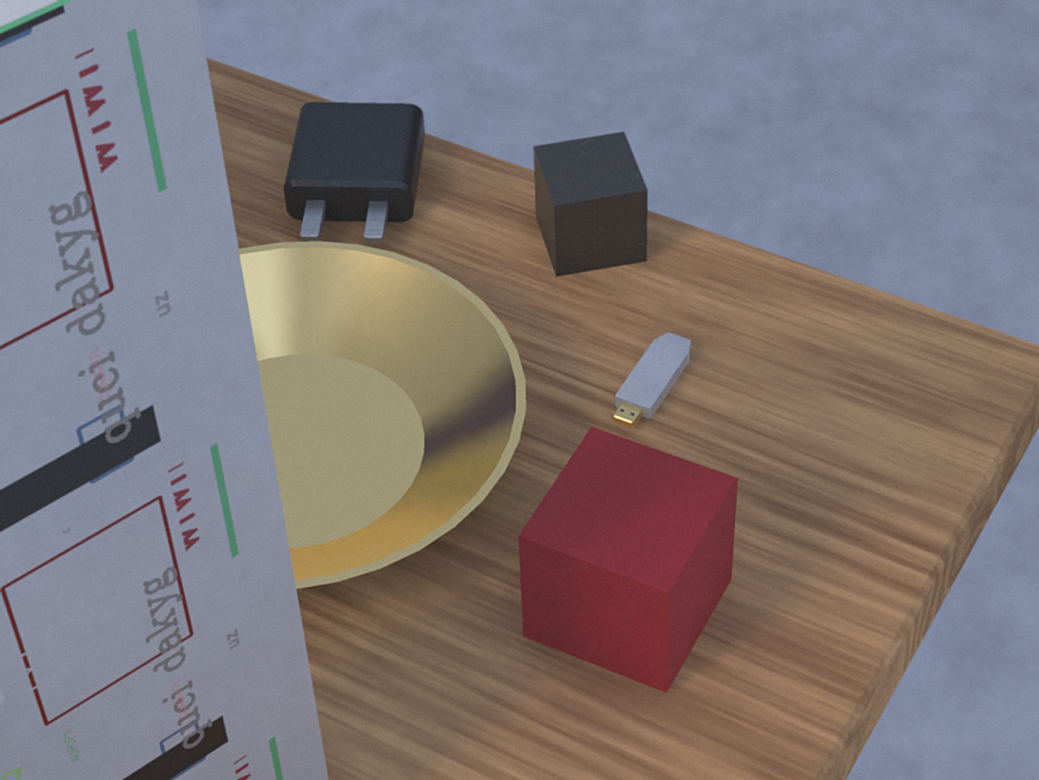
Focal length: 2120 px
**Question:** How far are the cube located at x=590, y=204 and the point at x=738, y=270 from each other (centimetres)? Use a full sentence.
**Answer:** As the crow flies, the cube located at x=590, y=204 to the point at x=738, y=270 is 5.9 cm.

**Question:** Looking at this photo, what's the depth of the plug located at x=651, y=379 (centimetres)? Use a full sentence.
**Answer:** From the viewpoint of this photo, the plug located at x=651, y=379 is 68.0 cm away.

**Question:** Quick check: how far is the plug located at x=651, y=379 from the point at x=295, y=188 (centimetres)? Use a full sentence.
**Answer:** Taking depth into account, the plug located at x=651, y=379 and the point at x=295, y=188 are 14.8 cm apart.

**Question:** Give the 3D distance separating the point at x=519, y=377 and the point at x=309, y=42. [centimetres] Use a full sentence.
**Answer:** A straight line from the point at x=519, y=377 to the point at x=309, y=42 would be 157.8 cm long.

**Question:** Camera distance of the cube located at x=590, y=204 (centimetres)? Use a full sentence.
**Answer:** The cube located at x=590, y=204 has a depth from the camera of 70.3 cm.

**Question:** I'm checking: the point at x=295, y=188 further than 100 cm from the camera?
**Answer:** no

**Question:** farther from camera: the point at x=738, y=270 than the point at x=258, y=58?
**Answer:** no

